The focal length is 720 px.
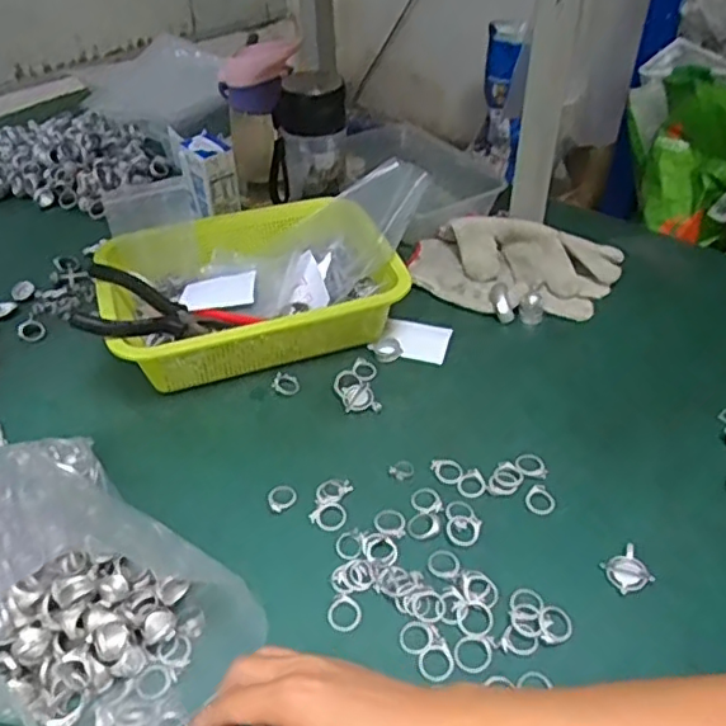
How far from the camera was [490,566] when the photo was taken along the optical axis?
49.6 centimetres

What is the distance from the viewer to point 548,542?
20.22 inches

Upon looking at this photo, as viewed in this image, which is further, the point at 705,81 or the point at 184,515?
the point at 705,81

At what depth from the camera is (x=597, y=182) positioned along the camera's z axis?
2163mm

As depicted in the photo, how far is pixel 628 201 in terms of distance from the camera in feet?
6.879

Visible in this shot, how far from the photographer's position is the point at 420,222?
831 mm

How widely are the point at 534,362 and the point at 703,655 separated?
288 millimetres

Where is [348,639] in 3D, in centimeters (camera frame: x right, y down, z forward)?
(-0.9, 17.8, 46.3)

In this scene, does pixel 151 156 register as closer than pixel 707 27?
Yes

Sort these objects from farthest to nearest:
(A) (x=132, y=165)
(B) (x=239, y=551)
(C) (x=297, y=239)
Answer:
(A) (x=132, y=165), (C) (x=297, y=239), (B) (x=239, y=551)

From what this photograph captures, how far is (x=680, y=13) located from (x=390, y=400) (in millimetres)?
1712

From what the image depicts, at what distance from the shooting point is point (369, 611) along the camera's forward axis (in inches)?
18.74

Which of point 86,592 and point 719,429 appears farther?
point 719,429

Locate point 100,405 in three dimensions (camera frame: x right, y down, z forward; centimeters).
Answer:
(-23.1, 3.8, 63.4)

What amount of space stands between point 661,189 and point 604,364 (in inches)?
44.66

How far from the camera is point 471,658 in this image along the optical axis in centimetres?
45.0

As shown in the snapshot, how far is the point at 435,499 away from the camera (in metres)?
0.544

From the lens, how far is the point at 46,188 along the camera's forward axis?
91.1cm

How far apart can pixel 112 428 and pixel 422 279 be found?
34.3 cm

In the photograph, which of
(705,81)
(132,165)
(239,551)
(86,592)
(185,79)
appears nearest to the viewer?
(86,592)

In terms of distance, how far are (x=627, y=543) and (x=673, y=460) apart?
0.347 feet

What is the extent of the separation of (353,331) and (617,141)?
170.4 centimetres

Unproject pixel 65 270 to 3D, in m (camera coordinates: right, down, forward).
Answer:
(-0.324, -0.100, 0.783)
